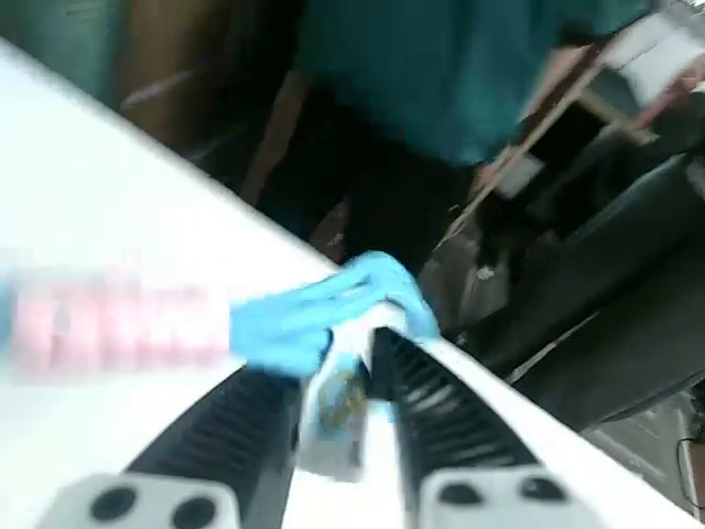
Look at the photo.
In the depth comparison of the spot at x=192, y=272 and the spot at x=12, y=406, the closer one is the spot at x=12, y=406.
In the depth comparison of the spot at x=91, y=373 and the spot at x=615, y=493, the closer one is the spot at x=91, y=373.
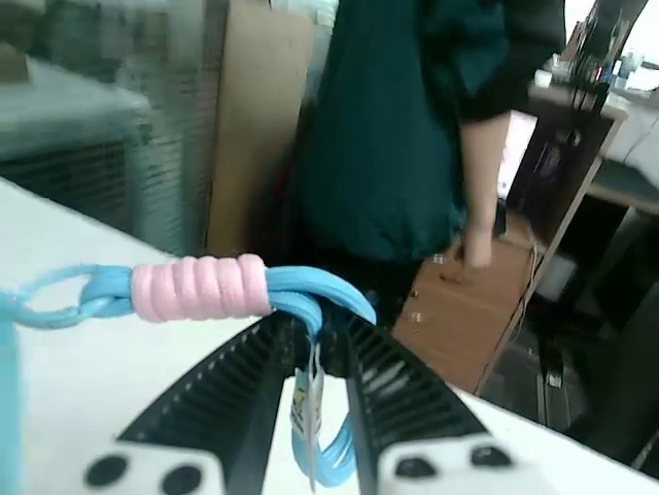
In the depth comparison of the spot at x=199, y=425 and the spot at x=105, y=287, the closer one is the spot at x=199, y=425.
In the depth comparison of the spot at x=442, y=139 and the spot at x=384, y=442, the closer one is the spot at x=384, y=442.
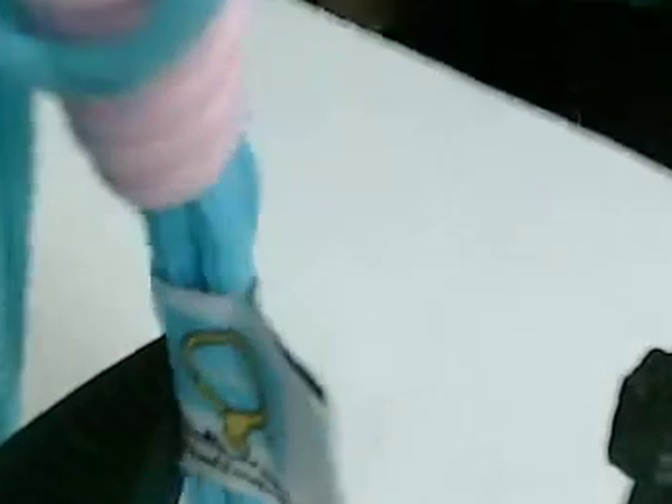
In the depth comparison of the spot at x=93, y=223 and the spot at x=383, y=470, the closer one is the spot at x=383, y=470.
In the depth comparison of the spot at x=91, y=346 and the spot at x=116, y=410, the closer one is the spot at x=116, y=410.
